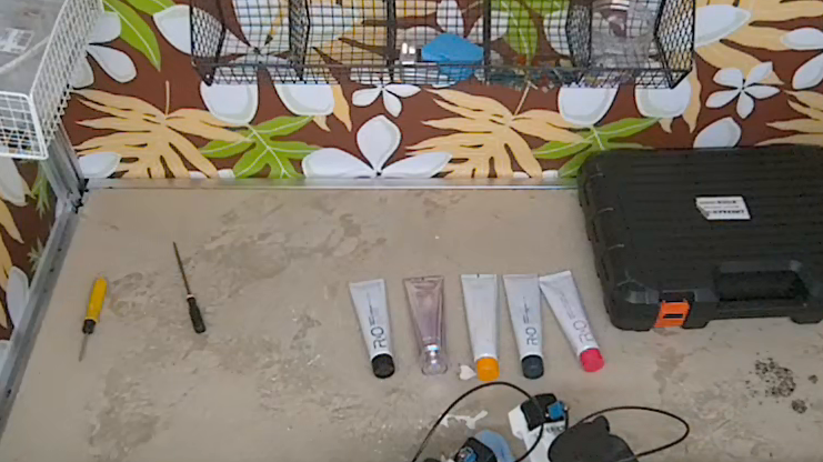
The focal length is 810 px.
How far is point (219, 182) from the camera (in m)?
1.277
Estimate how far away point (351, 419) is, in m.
0.989
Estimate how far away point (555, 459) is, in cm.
70.7
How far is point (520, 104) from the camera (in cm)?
116.5
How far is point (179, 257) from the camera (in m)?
1.143
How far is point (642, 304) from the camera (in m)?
1.015
